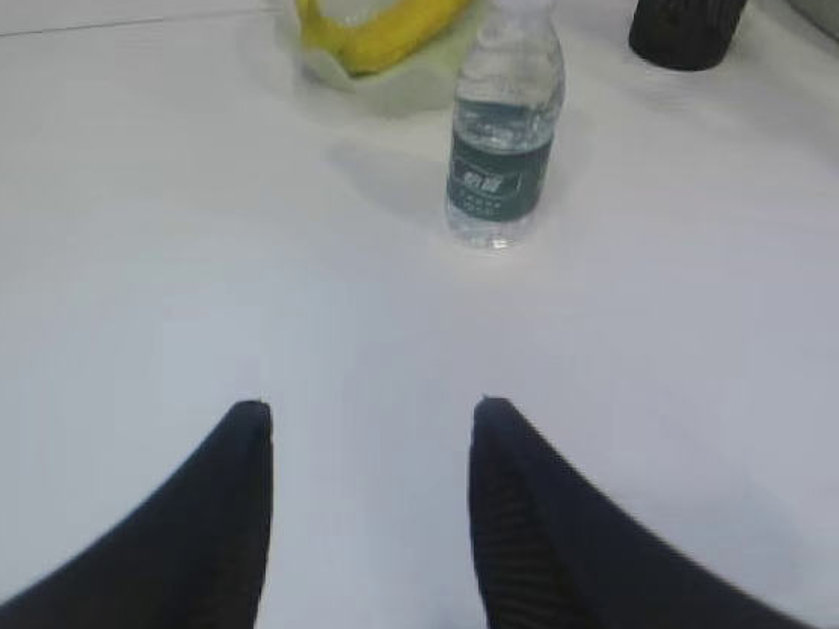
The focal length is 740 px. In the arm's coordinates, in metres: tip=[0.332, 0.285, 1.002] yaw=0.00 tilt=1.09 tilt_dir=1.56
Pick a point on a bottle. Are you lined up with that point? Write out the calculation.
Bottle: at (509, 101)
Where the gripper would land if lowered straight down: below the image
Error right in the image ≈ 0.078 m
Error up in the image ≈ 0.270 m
Image right, in the arm's axes = (cos(yaw), sin(yaw)) = (cos(0.00), sin(0.00)) = (1.000, 0.000)
Image up, in the arm's axes = (-sin(yaw), cos(yaw)) = (0.000, 1.000)
Move = error right · image right + error up · image up = 0.078 · (1.000, 0.000) + 0.270 · (0.000, 1.000) = (0.078, 0.270) m
New position = tip + move = (0.332, 0.285) + (0.078, 0.270) = (0.410, 0.555) m
Length of the move = √(0.078² + 0.270²) = 0.281 m
Lined up (within 0.02 m)? 0.281 ≥ 0.02, so no
